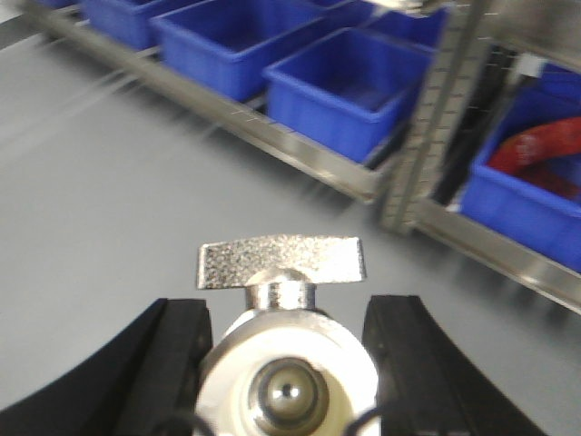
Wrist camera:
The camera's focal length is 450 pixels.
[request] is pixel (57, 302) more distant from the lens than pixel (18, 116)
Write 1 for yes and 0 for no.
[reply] 0
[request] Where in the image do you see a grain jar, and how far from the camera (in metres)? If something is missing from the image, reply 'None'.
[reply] None
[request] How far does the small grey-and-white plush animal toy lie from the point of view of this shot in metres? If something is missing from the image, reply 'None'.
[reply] None
